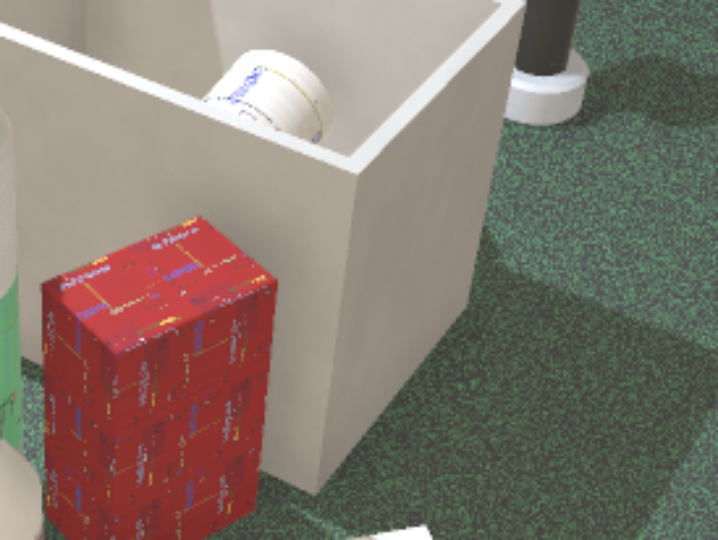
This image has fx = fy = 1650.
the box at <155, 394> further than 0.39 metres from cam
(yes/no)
Yes

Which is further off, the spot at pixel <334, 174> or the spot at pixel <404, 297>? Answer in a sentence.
Given the spot at pixel <334, 174> and the spot at pixel <404, 297>, the farther one from the lens is the spot at pixel <404, 297>.

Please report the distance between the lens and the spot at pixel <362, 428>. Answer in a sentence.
The estimated depth of the spot at pixel <362, 428> from the camera is 0.956 metres.

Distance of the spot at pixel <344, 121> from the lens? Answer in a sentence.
The depth at the spot at pixel <344, 121> is 1.020 metres.

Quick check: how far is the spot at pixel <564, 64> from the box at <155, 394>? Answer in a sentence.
Measured point to point, the spot at pixel <564, 64> and the box at <155, 394> are 0.548 metres apart.

